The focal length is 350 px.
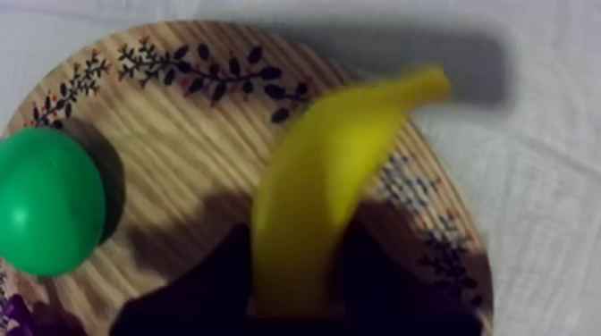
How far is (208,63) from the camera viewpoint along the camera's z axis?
13.2 cm

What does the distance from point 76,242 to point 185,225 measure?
5.0 centimetres

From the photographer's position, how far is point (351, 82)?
127 millimetres

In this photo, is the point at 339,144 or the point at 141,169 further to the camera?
the point at 141,169

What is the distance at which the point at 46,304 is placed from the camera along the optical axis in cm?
15.5

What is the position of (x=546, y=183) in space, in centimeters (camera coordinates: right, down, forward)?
(11.2, 0.7, 13.7)

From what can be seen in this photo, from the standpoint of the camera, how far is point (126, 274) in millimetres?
150

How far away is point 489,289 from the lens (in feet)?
0.415

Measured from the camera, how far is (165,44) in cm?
13.2

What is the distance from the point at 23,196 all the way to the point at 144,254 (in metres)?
0.066

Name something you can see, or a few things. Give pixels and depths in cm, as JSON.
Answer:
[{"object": "pear", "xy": [45, 200], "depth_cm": 10.0}, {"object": "banana", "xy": [323, 188], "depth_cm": 11.7}, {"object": "board", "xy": [170, 106], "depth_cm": 13.7}]

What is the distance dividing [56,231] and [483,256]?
167 mm

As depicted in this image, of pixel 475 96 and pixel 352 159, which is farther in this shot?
pixel 475 96

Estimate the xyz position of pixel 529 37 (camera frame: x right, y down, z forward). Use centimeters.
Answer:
(10.5, -6.3, 13.4)

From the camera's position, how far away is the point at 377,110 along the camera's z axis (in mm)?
119

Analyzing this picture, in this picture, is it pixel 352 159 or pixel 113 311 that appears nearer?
pixel 352 159

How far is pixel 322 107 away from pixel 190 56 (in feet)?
0.197

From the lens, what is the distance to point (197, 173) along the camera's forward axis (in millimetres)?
141
